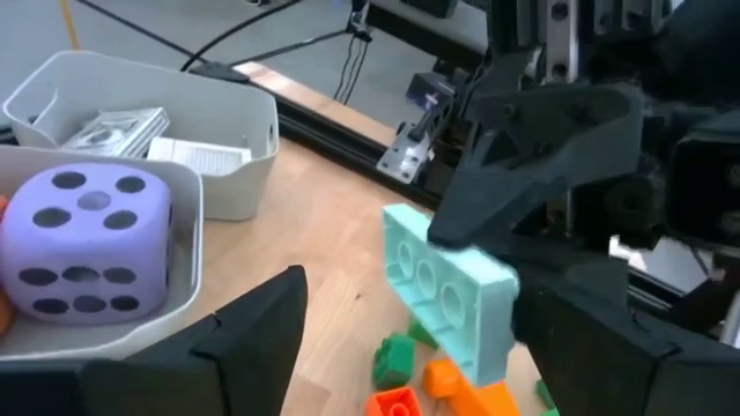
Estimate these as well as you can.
Does moving the purple dice at pixel (88, 214) a short way to the left in the image take it farther from the green brick at pixel (394, 354)? Return JSON.
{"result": "yes"}
In a mirror-image copy of this photo, is the green brick at pixel (394, 354) to the right or left of the purple dice at pixel (88, 214)? Return JSON.
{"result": "left"}
